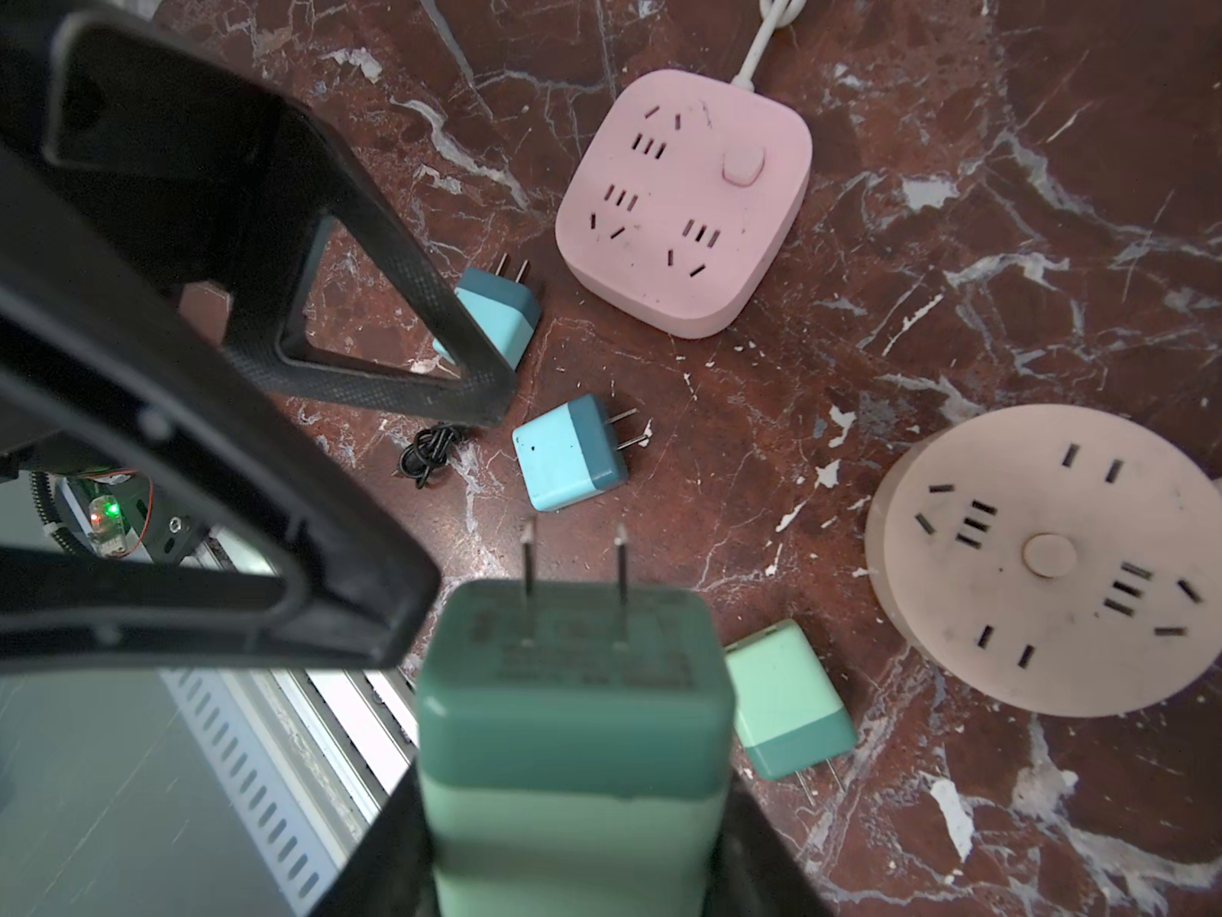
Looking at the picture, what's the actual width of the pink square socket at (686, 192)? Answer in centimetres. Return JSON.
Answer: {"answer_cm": 10.1}
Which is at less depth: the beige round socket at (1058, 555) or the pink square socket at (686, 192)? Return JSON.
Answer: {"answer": "beige round socket"}
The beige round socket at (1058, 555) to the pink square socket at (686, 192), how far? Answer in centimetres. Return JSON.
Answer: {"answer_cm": 19.2}
